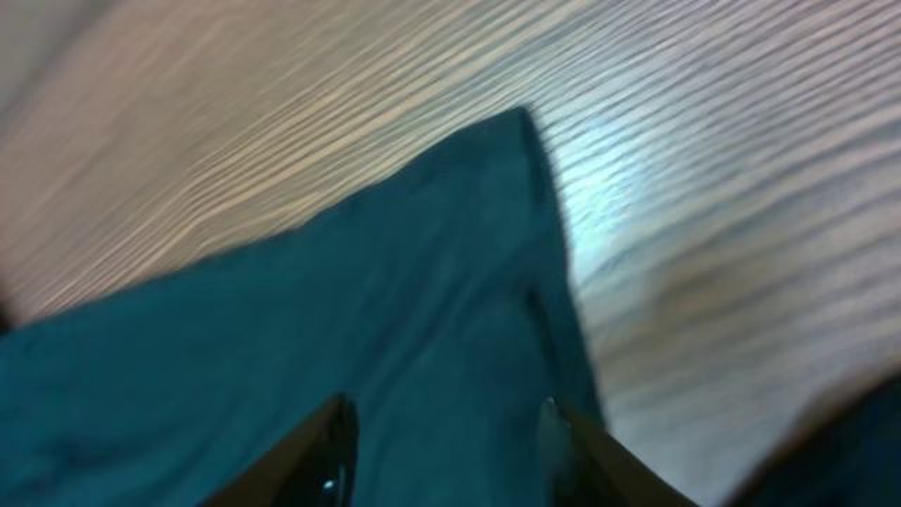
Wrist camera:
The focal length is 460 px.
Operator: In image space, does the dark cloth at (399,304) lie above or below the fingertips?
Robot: above
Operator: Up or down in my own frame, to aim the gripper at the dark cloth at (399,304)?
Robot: down
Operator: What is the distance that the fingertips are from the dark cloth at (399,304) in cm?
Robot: 11.4
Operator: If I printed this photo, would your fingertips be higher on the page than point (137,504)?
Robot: yes
